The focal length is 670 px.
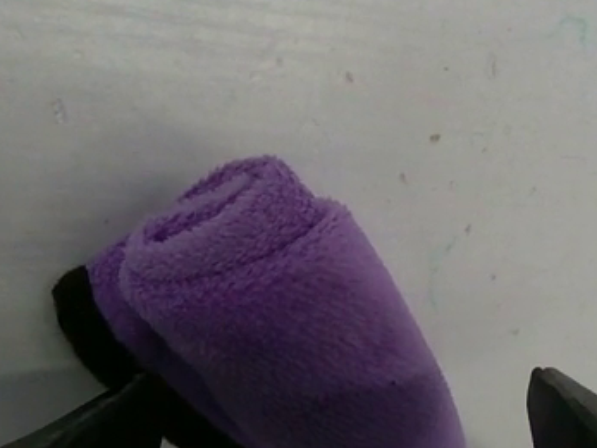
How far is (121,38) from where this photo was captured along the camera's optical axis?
0.16 meters

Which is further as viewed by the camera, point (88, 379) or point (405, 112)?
point (405, 112)

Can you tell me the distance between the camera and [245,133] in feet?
0.56

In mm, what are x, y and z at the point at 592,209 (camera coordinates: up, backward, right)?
(6, -230, 105)

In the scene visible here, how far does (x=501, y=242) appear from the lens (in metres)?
0.21

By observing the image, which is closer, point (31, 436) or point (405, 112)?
point (31, 436)

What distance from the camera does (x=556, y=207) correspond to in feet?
0.73

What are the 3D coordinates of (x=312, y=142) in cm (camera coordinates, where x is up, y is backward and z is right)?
(2.1, -17.9, 0.4)

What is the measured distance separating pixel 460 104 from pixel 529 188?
40mm

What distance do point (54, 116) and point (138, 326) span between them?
0.160 feet

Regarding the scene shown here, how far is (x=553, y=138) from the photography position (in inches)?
8.51

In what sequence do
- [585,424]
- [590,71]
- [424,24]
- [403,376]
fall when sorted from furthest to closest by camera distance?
[590,71], [424,24], [403,376], [585,424]

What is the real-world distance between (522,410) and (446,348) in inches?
1.85

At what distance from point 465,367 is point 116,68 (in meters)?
0.14

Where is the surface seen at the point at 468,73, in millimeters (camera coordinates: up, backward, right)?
(45, -197, 51)

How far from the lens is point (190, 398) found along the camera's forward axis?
0.16 meters

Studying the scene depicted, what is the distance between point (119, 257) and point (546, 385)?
0.09m

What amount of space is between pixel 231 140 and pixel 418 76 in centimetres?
5.8

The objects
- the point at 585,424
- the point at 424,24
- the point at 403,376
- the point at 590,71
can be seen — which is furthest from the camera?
the point at 590,71

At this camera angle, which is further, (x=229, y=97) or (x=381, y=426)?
(x=229, y=97)

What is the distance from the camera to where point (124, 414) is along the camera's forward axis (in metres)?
0.13

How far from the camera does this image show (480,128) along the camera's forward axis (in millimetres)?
203

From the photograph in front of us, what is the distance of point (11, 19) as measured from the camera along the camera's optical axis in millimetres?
146
